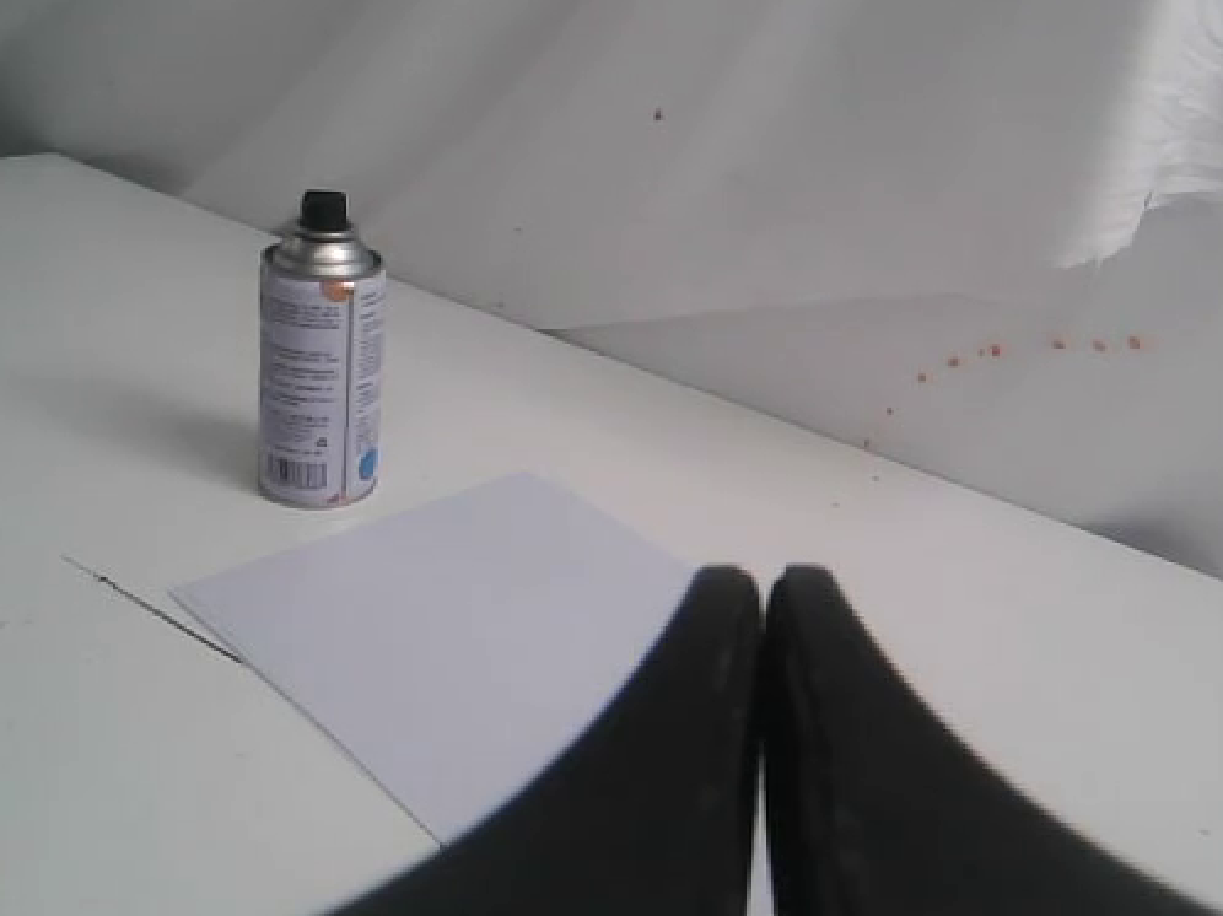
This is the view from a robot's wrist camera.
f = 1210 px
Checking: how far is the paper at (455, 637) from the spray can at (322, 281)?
7.1 inches
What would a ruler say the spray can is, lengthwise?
6.4 inches
